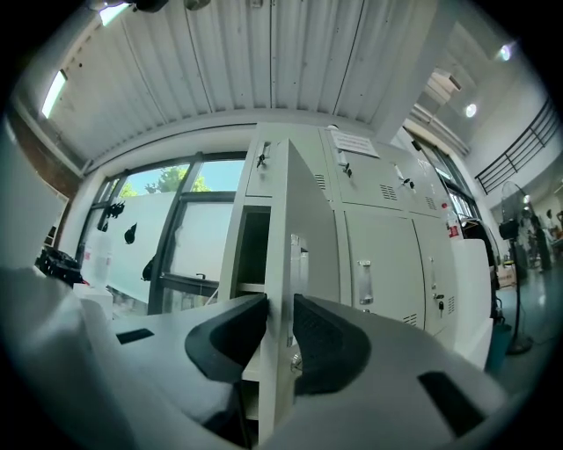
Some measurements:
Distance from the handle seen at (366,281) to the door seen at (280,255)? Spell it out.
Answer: thirty centimetres
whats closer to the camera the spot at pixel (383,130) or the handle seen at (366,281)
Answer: the handle seen at (366,281)
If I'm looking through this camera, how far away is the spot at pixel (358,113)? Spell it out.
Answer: one hundred twenty centimetres
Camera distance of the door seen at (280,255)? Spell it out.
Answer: eleven centimetres
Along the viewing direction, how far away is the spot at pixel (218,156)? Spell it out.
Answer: one hundred forty-eight centimetres
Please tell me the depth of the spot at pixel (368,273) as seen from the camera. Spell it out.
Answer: thirty centimetres
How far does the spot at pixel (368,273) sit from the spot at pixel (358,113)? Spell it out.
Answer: one hundred ninety-one centimetres
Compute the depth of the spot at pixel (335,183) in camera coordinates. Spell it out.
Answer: forty-one centimetres
